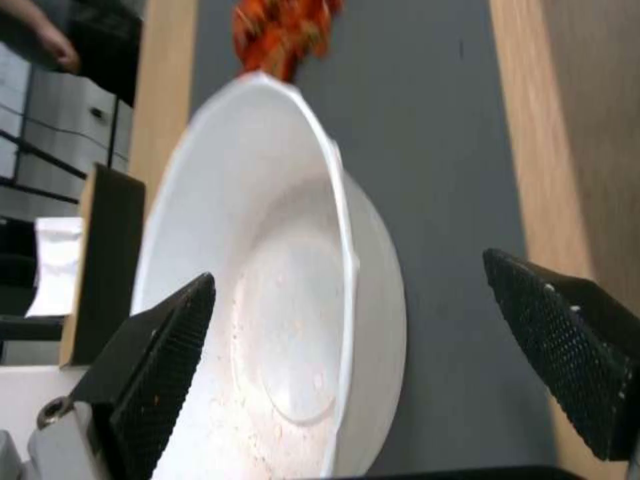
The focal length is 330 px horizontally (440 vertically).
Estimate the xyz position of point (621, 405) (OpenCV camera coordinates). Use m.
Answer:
(0.063, 0.025, 0.068)

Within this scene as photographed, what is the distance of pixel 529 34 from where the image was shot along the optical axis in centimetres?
19.7

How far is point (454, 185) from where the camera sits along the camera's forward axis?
0.211m

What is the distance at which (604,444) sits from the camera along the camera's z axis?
7.3 centimetres

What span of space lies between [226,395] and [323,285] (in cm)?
12.7

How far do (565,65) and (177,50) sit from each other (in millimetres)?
527

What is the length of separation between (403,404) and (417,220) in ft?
0.299

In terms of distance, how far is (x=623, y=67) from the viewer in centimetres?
16.6

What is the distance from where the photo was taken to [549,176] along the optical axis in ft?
0.590

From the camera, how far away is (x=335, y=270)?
0.849 ft

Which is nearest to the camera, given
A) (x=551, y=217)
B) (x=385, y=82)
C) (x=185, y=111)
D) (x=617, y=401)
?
(x=617, y=401)

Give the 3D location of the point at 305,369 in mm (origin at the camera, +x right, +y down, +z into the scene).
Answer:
(-11, 76, 267)

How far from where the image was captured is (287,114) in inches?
9.12

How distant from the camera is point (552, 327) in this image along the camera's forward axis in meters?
0.087

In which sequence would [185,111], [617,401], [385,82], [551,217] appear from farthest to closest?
[185,111]
[385,82]
[551,217]
[617,401]

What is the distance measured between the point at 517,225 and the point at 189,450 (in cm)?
27.3

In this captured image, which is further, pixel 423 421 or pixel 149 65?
pixel 149 65

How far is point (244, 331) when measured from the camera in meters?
0.316

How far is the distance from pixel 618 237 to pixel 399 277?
112 mm

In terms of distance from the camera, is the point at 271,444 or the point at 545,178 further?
the point at 271,444

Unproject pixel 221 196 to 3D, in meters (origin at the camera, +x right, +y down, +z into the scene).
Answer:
(-0.089, -0.033, 0.301)

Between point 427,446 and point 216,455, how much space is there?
0.581 ft

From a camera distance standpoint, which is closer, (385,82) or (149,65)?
(385,82)
